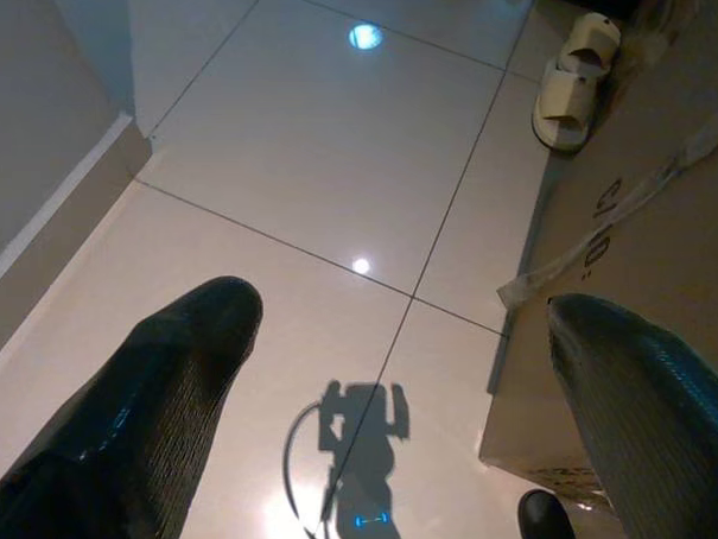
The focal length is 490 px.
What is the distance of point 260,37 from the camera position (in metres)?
0.976

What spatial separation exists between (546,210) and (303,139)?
1.504 feet

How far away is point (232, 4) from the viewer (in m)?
1.003

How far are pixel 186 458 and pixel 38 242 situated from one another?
2.586 feet

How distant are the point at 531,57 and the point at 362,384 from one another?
2.463 ft

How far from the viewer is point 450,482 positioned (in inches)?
27.64

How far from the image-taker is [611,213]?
52.3 cm

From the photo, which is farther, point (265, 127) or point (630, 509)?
point (265, 127)

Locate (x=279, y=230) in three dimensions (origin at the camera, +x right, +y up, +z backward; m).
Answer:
(-0.138, 0.066, -0.833)

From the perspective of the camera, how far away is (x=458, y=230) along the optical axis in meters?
0.850

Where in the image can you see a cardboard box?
(639, 243)

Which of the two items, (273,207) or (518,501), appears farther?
(273,207)

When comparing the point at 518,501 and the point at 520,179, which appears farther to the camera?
the point at 520,179

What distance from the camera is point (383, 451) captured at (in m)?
0.713

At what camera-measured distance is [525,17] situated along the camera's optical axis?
1.033 metres

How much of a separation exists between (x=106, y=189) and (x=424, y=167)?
0.553m

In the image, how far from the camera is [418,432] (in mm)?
726

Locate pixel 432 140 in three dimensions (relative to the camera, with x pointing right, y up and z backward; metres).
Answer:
(0.139, 0.244, -0.915)
